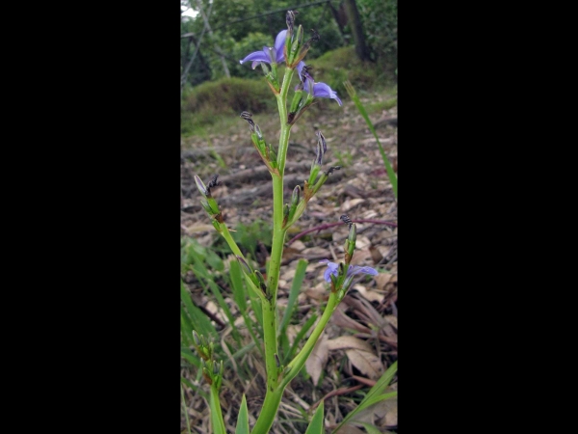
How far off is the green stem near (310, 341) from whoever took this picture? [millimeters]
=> 487 millimeters.
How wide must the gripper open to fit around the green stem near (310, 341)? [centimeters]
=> 0.5 centimeters.
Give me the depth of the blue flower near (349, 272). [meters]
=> 0.485 meters.
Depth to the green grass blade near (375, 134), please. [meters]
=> 0.594 meters.
